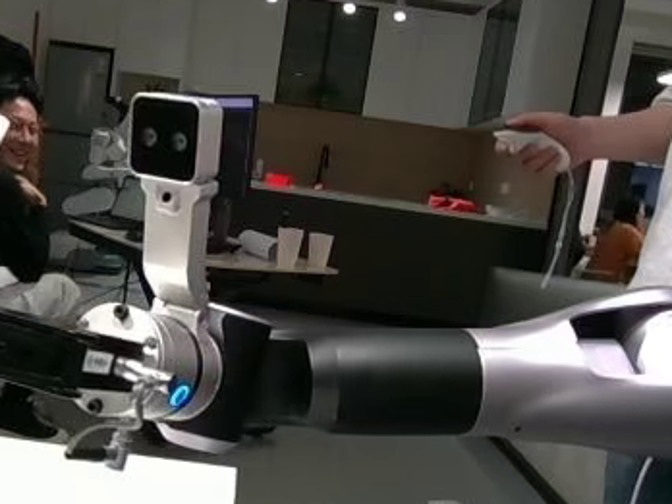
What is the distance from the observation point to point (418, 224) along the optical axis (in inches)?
186.97

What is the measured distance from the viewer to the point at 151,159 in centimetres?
37.8

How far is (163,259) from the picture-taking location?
40.4 centimetres

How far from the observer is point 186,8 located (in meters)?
6.009

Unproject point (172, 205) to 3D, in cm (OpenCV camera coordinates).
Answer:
(-8.4, -2.4, 38.6)

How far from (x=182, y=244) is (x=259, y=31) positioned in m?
5.955

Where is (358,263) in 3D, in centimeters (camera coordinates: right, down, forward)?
(12.8, 7.5, 474.1)

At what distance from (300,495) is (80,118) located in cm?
454.9

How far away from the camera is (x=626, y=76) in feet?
17.282

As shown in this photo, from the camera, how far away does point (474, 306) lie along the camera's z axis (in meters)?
4.840

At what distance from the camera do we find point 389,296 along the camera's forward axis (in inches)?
188.40

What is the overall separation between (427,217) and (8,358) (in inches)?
178.26

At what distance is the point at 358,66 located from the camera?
6.161 m

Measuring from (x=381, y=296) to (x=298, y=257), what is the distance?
2.128 meters

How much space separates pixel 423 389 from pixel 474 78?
6049 mm

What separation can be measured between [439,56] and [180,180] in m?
6.079

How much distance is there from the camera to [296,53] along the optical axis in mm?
6111

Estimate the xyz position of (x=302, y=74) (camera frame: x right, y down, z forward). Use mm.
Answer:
(-279, -1401, 6133)
